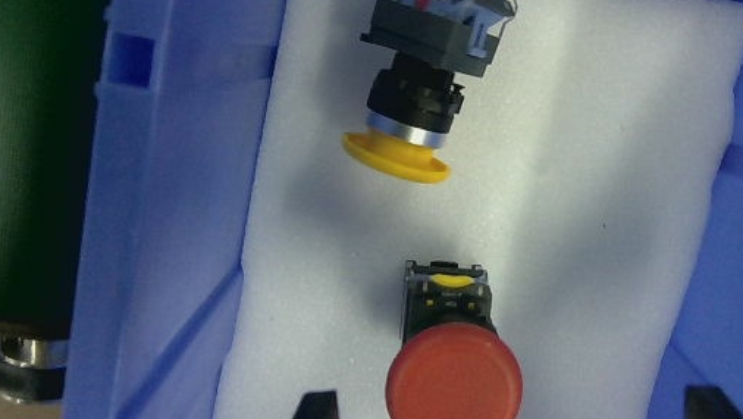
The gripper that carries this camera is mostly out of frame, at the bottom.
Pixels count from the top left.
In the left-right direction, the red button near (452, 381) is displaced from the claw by 1.3 centimeters left.
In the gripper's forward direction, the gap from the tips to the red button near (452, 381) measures 2.7 centimeters.
